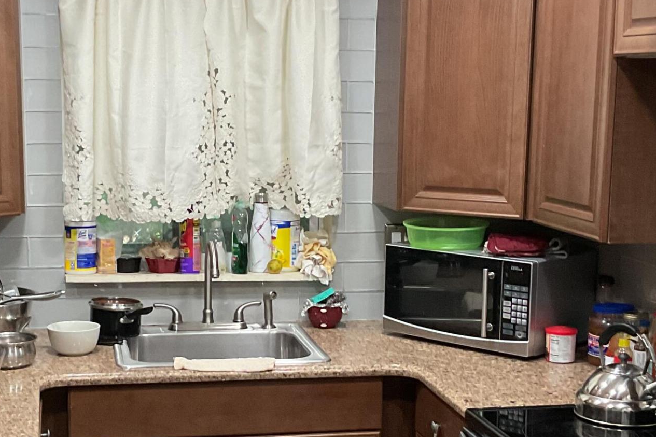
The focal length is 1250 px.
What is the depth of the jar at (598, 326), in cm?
361.6
